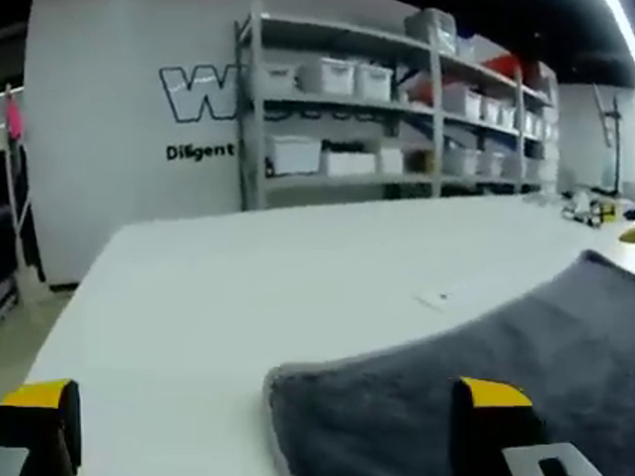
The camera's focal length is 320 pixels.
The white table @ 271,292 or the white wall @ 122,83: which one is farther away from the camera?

The white wall.

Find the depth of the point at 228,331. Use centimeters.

30.0 centimetres.

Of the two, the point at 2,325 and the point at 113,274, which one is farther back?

The point at 2,325.

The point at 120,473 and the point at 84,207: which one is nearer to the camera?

The point at 120,473.

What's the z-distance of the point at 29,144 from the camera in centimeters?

153.9 centimetres.

